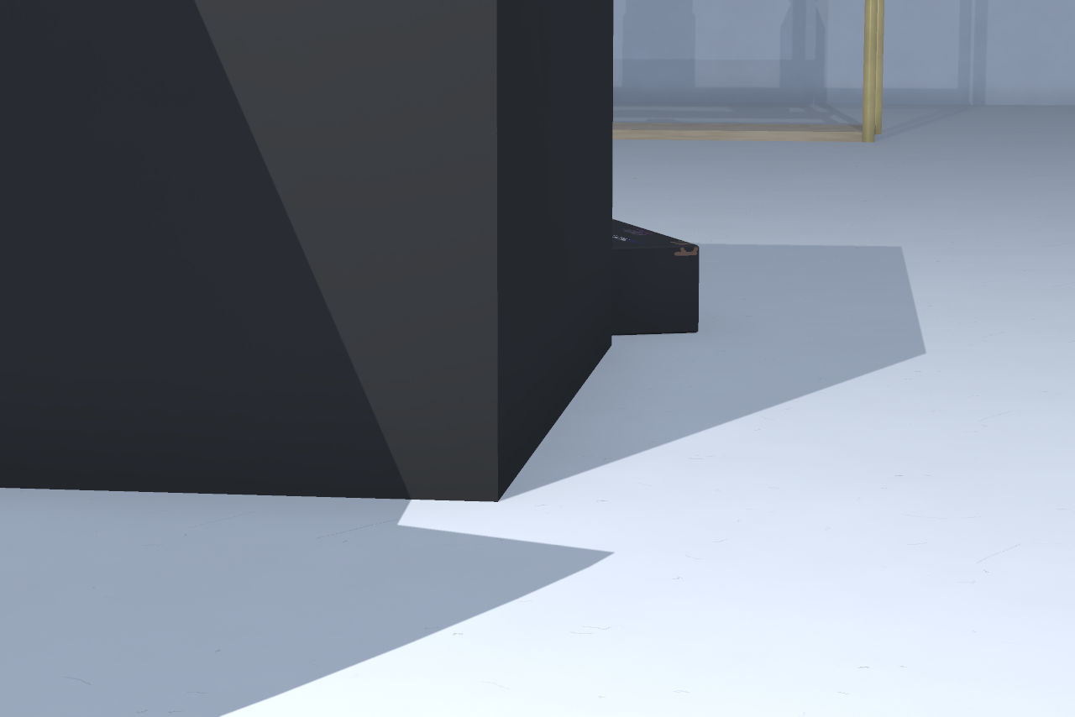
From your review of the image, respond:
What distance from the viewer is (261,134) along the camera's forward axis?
605 mm

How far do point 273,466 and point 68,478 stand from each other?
0.058 metres

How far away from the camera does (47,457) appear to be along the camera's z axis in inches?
24.65

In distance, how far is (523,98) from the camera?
2.114ft

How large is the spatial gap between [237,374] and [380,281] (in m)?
0.047

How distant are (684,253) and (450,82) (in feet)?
1.145

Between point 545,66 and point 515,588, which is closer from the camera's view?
point 515,588

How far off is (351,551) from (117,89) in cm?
14.7

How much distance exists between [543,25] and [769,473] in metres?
0.151

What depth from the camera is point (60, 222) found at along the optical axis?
0.616m

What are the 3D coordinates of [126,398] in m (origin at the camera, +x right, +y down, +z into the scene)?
(-0.112, 0.011, 0.621)

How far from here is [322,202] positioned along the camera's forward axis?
1.986 ft

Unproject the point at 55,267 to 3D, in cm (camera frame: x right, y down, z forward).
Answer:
(-13.1, -2.5, 61.8)

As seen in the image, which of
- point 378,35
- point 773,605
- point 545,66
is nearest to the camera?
point 773,605

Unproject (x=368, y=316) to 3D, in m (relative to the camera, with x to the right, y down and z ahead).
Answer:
(-0.045, -0.011, 0.608)

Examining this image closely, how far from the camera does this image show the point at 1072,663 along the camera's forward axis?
18.01 inches

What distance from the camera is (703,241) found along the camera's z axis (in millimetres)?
1329

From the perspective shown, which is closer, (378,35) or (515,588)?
(515,588)

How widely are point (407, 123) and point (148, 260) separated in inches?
3.17

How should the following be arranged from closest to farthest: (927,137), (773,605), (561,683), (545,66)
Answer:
(561,683)
(773,605)
(545,66)
(927,137)

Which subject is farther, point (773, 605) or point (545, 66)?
point (545, 66)

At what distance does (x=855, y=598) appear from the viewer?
0.509 metres

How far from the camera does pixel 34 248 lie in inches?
24.33
